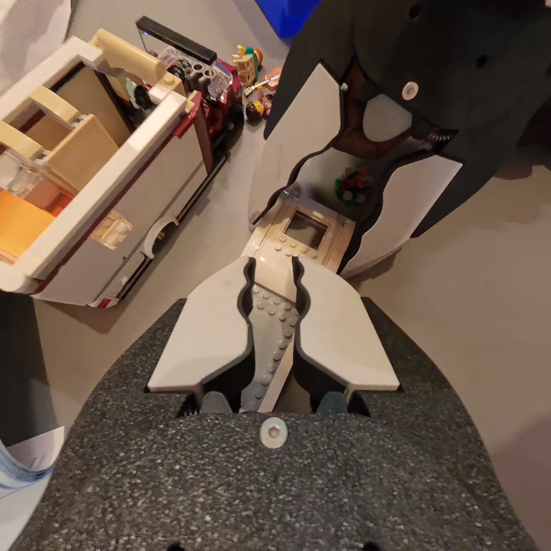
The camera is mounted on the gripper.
Could you tell me how far apart the point at (472, 238) and the point at (379, 42) really are? Round it. Answer in a sentence. Answer: They're about 18 cm apart.
Is the gap between the camera and the point at (379, 42) smaller than 4 cm? Answer yes or no. Answer: no
Estimate depth: the point at (472, 238). Round it. Answer in a sentence. Answer: I'd estimate 20 cm.
Figure out whether the point at (308, 328) or the point at (63, 298) is nearer the camera. Answer in a sentence. Answer: The point at (308, 328) is closer to the camera.
Measure the point at (2, 157) to the point at (63, 298), straight line. Round it. Tell me briefly. Answer: Approximately 7 cm.
Which would the camera see as farther away: the point at (492, 422) or the point at (437, 78)? Answer in a sentence. Answer: The point at (492, 422) is the farther one.
